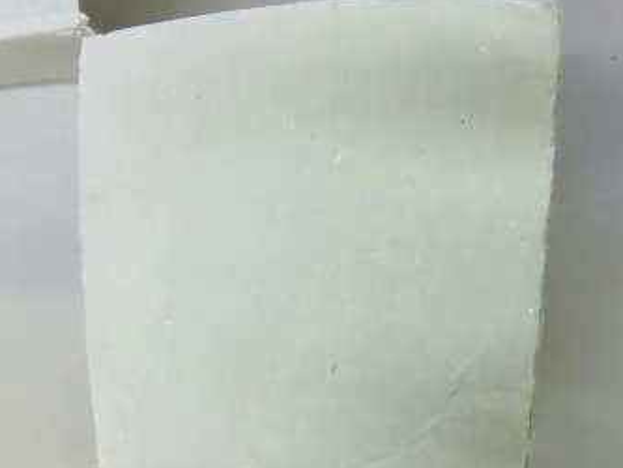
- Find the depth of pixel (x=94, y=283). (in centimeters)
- 14.5 centimeters
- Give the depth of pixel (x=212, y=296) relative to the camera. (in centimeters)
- 13.4 centimeters
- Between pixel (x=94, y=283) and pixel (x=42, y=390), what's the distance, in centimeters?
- 17.5 centimeters
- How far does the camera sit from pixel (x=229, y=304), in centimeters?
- 13.3 centimeters
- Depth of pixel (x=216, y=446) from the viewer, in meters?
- 0.138 meters
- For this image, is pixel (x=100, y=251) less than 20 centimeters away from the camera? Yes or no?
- yes
